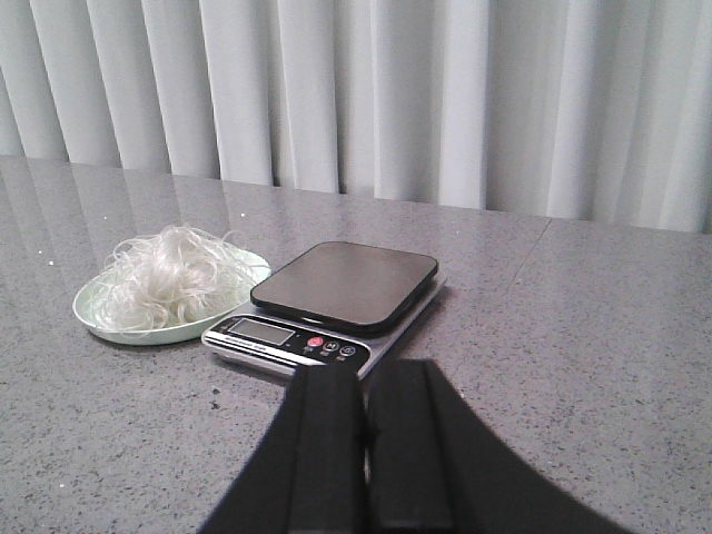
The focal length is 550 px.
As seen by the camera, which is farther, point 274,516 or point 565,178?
point 565,178

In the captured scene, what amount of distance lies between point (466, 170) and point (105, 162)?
0.785 m

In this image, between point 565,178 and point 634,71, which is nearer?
point 634,71

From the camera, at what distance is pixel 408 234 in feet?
2.286

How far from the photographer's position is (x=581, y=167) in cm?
70.1

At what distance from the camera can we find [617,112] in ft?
2.208

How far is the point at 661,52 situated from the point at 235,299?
0.545 meters

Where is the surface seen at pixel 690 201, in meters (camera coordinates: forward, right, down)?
(0.653, 0.399, -0.062)

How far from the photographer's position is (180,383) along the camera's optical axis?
426mm

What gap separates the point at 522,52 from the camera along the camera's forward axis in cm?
70.3

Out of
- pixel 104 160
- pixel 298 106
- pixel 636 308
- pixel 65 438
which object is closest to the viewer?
pixel 65 438

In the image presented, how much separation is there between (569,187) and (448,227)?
163 mm

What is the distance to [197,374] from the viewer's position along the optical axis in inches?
17.17

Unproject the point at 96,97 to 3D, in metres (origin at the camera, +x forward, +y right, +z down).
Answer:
(1.105, -0.513, -0.314)

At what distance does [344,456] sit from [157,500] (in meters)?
0.293

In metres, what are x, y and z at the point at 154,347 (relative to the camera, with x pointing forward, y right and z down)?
(0.476, -0.172, 0.081)

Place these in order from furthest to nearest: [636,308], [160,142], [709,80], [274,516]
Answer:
1. [160,142]
2. [709,80]
3. [636,308]
4. [274,516]

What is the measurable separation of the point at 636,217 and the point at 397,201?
319mm

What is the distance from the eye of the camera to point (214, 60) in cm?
89.3

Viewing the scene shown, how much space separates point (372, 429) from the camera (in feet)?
0.295

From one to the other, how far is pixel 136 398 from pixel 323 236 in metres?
0.343

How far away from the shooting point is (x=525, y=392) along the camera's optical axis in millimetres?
396

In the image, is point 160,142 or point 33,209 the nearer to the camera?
point 33,209
